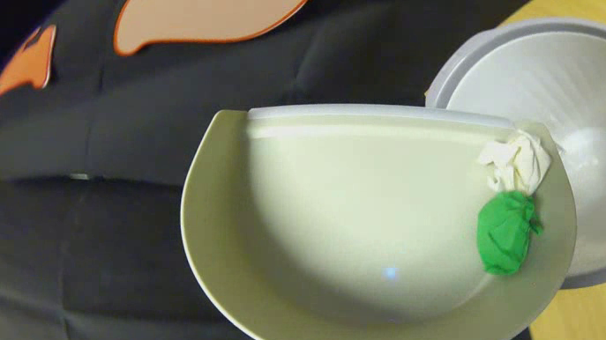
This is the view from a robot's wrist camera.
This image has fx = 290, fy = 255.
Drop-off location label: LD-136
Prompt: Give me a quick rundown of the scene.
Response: A pale, scoop-shaped container fills the middle of the view, with two crumpled wads on its right side, one green and one white. A round grey-white container sits behind it on the right, over a yellowish surface. Dark material covers the left, with orange-edged shapes near the top.

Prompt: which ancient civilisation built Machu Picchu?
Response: The Inca

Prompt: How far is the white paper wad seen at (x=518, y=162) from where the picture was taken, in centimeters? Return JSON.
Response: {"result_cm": 11.4}

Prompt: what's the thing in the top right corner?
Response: It's a round, grey-white container, like a bowl or bin.

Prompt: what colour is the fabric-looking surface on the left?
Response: Black

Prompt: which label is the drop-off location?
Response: The drop-off location is labelled LD-136.

